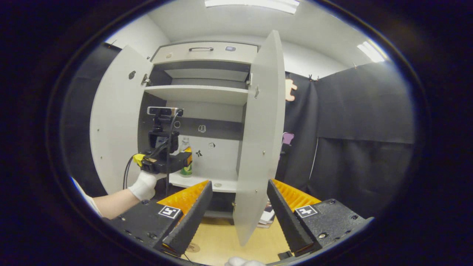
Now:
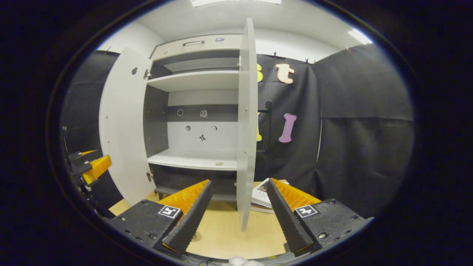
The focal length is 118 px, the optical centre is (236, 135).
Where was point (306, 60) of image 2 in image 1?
[310, 76]
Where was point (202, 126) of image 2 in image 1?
[199, 141]
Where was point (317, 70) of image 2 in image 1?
[320, 87]
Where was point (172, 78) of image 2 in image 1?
[174, 88]
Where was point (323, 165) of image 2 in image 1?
[315, 182]
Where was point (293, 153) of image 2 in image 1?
[288, 169]
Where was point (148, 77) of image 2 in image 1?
[147, 83]
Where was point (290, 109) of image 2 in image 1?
[289, 127]
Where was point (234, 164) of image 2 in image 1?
[234, 185]
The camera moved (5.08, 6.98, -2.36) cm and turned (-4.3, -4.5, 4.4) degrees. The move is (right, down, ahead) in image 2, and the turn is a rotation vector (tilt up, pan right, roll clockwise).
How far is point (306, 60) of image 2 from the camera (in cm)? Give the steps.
Match in image 1: (310, 76)
Lens distortion: too large to triangulate
Depth ≈ 85.2 cm
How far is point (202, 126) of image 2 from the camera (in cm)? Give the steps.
Match in image 1: (199, 141)
Lens distortion: small
Corrected for the turn = (199, 141) rotated by (4.3, 4.5, -4.4) degrees = (209, 135)
Disparity in y = 135 - 126 = 9 px, too small to triangulate
Depth ≈ 69.9 cm
